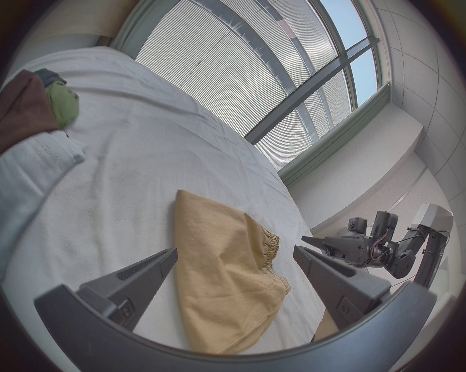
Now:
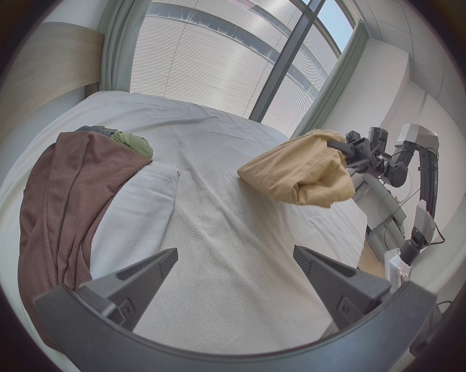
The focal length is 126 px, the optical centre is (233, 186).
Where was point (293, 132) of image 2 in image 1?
[282, 168]
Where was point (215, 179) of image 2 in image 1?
[128, 189]
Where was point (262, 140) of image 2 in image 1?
[244, 163]
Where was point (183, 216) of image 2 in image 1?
[43, 227]
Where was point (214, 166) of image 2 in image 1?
[144, 168]
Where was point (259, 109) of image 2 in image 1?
[256, 132]
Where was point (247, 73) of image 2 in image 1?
[259, 92]
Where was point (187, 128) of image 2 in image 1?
[153, 111]
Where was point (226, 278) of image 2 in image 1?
out of view
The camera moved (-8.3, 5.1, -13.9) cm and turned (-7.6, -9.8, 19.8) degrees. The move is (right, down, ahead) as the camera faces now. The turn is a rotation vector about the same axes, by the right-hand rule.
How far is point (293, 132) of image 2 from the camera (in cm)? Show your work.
Same point in image 1: (282, 168)
Lens distortion: too large to triangulate
Estimated depth ≈ 171.1 cm
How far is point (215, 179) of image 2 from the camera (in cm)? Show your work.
Same point in image 1: (128, 189)
Lens distortion: too large to triangulate
Estimated depth ≈ 33.2 cm
